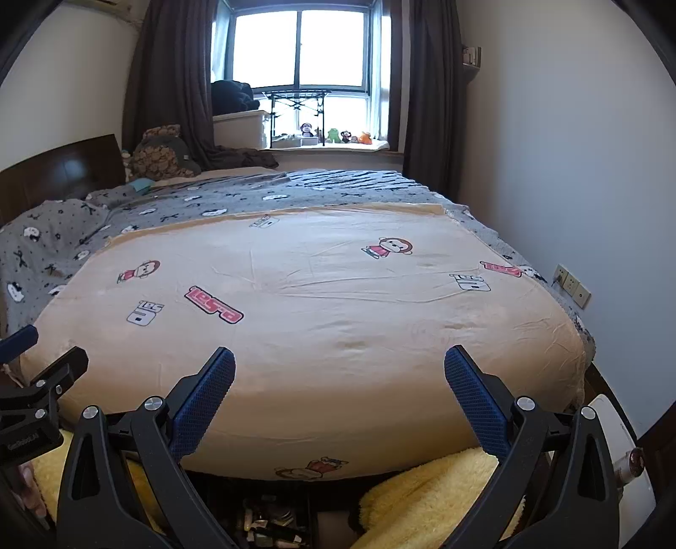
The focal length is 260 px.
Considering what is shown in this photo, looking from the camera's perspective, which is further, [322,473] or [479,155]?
[479,155]

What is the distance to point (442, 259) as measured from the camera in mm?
533

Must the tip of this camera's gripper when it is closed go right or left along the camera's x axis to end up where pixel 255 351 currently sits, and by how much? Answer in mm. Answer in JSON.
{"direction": "left", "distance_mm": 105}

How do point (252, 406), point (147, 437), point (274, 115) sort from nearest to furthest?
point (147, 437) → point (252, 406) → point (274, 115)

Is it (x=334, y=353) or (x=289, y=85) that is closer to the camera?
(x=334, y=353)

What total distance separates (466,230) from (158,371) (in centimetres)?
77.7

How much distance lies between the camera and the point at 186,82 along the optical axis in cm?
119.3

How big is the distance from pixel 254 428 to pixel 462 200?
6.715 feet

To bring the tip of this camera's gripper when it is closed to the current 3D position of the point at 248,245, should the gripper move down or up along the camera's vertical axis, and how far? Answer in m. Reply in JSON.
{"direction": "up", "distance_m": 0.112}

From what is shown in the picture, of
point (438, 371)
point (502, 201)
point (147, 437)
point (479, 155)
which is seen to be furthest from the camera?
point (479, 155)

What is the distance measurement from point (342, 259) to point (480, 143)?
1.665m

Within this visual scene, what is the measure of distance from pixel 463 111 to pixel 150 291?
7.037 feet

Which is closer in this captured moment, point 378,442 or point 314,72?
point 378,442

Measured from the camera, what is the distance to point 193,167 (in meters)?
1.526

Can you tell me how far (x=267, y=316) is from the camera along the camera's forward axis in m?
0.377

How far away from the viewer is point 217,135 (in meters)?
1.566

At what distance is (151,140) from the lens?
4.336 ft

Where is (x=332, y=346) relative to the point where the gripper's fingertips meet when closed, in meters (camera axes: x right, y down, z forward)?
(-0.006, 0.051, 0.199)

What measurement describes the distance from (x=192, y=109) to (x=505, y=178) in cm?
213.9

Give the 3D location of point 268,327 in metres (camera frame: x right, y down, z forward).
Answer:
(-0.097, 0.070, 0.357)

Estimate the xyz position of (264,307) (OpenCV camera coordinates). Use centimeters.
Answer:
(-11.1, 4.5, 39.4)

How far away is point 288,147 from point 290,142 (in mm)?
41

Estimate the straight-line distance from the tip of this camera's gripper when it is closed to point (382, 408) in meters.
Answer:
0.187

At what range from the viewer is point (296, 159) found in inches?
68.47

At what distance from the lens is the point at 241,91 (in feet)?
5.039

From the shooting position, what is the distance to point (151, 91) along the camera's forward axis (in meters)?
1.187

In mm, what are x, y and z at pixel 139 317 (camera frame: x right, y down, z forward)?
(-343, 68, 357)
